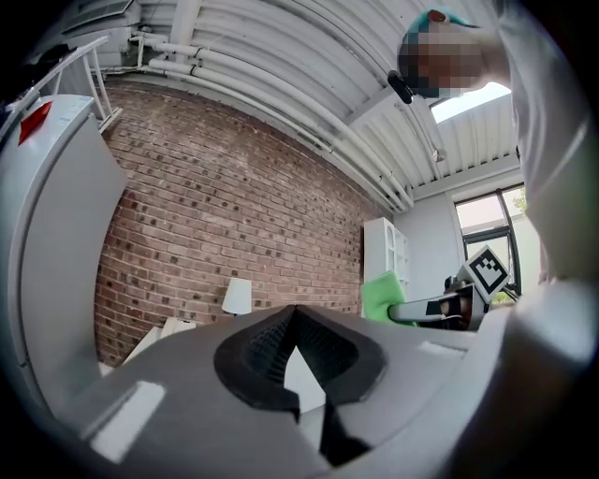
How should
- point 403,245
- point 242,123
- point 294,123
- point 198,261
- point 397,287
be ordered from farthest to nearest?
1. point 403,245
2. point 294,123
3. point 242,123
4. point 198,261
5. point 397,287

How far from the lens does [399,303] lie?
18.1 centimetres

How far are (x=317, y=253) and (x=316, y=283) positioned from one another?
10.75 inches

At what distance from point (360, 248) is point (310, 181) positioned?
1016 mm

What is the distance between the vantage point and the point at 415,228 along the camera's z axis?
2.178 m

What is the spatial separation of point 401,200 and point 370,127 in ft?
4.826

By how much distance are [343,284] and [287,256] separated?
0.709 metres

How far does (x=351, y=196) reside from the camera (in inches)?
69.79

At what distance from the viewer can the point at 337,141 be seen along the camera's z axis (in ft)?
4.337

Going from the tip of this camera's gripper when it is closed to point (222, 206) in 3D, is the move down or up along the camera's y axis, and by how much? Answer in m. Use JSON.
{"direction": "up", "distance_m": 0.260}

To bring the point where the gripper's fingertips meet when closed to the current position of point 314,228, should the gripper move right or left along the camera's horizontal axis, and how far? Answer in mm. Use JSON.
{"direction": "right", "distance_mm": 145}

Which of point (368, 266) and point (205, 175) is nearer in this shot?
point (205, 175)

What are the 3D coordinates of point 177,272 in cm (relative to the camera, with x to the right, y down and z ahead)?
(-67.8, 20.0, 64.7)

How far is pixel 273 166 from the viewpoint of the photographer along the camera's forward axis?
115.4 cm

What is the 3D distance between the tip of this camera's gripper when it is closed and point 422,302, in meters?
0.174

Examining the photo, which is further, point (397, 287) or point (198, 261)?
point (198, 261)

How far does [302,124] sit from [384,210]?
2086 mm

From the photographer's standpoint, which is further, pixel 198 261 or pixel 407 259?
pixel 407 259

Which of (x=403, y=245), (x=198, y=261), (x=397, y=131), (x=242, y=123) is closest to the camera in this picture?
(x=198, y=261)

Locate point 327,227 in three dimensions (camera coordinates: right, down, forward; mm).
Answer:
(297, -97, 1381)

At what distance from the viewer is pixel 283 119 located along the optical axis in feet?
3.636

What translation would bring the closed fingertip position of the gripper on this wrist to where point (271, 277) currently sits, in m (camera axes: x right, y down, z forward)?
(-0.188, 0.230, 0.861)

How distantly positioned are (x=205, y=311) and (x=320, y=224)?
1.143m

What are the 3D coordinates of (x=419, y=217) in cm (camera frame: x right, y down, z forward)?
(230.5, -37.7, 215.9)

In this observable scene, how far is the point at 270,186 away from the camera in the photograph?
1094mm

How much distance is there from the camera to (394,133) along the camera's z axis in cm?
142.0

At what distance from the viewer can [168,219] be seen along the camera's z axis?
2.166 ft
